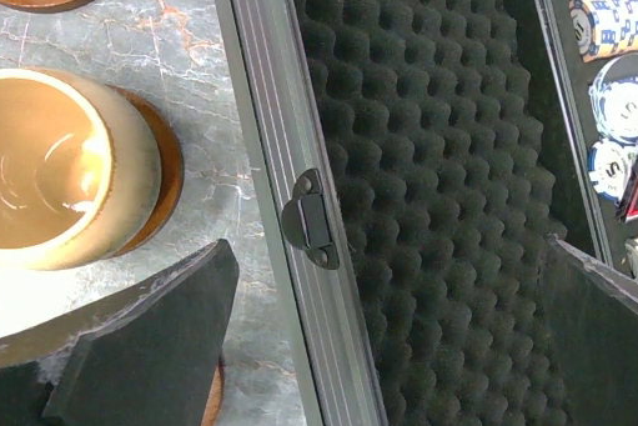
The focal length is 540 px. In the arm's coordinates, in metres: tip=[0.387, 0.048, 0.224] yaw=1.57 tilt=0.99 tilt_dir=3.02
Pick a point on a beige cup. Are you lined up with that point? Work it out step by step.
Beige cup: pixel (29, 180)
Going straight down, the gripper lands at: (359, 248)
Gap right in the picture ≈ -0.170 m
Gap up in the picture ≈ 0.037 m
Picture right, in the arm's axes = (cos(yaw), sin(yaw)) = (cos(1.57), sin(1.57)) = (0.001, 1.000)
Picture up, in the arm's axes = (-sin(yaw), cos(yaw)) = (-1.000, 0.001)
Move = gap right × picture right + gap up × picture up = -0.170 × (0.001, 1.000) + 0.037 × (-1.000, 0.001) = (-0.037, -0.170) m
New position = tip + move = (0.387, 0.048) + (-0.037, -0.170) = (0.350, -0.122) m
Distance to move = √((-0.037)² + (-0.170)²) = 0.174 m
Lined up (within 0.02 m)? 0.174 ≥ 0.02, so no
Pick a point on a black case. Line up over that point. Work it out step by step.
Black case: pixel (341, 382)
Going straight down, the gripper lands at: (359, 248)
Gap right in the picture ≈ -0.009 m
Gap up in the picture ≈ -0.045 m
Picture right, in the arm's axes = (cos(yaw), sin(yaw)) = (cos(1.57), sin(1.57)) = (0.001, 1.000)
Picture up, in the arm's axes = (-sin(yaw), cos(yaw)) = (-1.000, 0.001)
Move = gap right × picture right + gap up × picture up = -0.009 × (0.001, 1.000) + (-0.045) × (-1.000, 0.001) = (0.045, -0.009) m
New position = tip + move = (0.387, 0.048) + (0.045, -0.009) = (0.432, 0.039) m
Distance to move = √(0.045² + (-0.009)²) = 0.046 m
Lined up before moving (within 0.02 m)? 0.046 ≥ 0.02, so no
